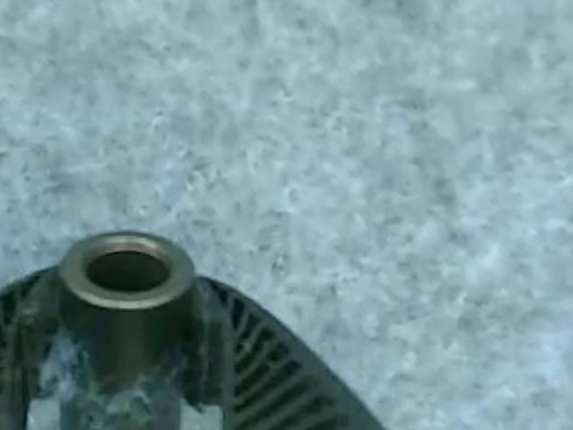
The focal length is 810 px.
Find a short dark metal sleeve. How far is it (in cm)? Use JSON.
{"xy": [116, 343], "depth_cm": 10.8}
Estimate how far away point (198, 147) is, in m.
0.14
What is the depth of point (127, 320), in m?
0.11
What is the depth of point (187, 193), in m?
0.14
